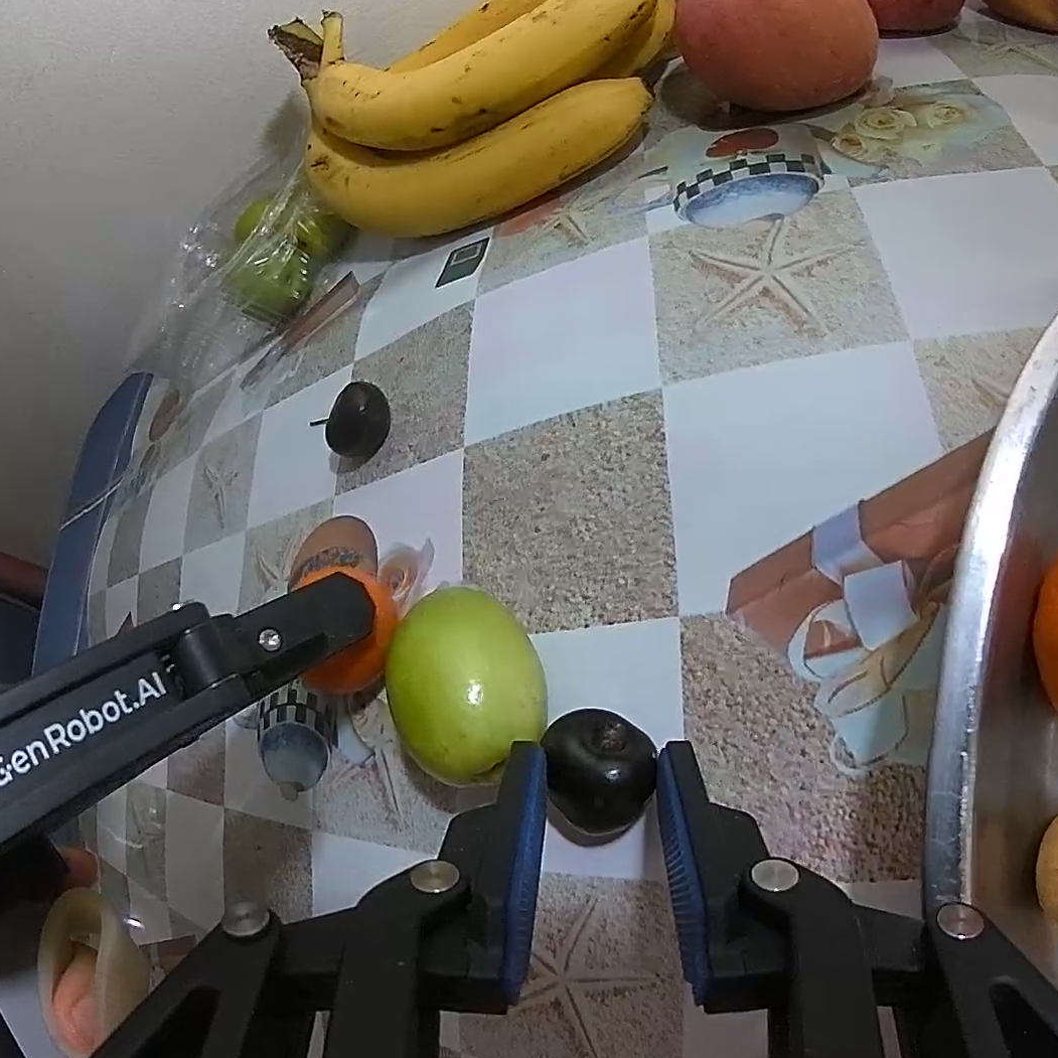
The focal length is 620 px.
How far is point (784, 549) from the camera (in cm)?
13.1
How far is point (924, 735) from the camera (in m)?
0.11
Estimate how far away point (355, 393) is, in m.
0.19
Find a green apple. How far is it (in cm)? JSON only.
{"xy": [465, 684], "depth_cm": 12.5}
